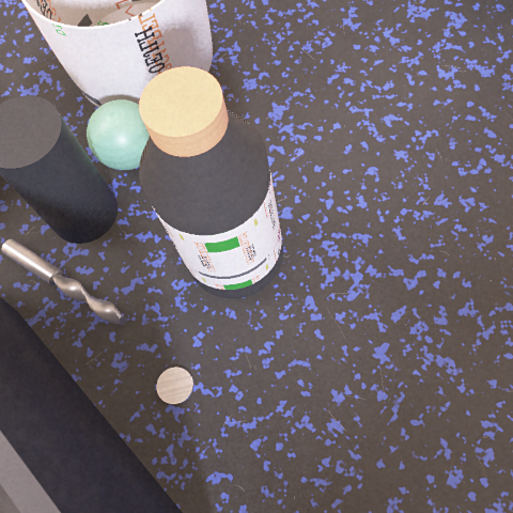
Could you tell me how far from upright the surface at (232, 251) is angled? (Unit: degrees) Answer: 0
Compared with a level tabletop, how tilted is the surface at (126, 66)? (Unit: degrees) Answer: 89
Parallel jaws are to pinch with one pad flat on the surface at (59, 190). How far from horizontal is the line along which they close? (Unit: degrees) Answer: 0
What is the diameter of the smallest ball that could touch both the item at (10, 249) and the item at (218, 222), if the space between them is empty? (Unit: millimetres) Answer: 42
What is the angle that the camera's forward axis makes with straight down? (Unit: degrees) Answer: 23
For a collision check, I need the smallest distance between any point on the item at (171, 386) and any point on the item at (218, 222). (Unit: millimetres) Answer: 43
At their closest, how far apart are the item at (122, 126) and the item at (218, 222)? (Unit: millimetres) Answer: 46
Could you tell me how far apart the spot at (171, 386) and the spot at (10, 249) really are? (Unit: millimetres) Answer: 122
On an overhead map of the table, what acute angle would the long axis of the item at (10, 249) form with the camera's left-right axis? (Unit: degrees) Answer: 34
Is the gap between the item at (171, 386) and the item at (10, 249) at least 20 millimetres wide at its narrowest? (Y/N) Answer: Y
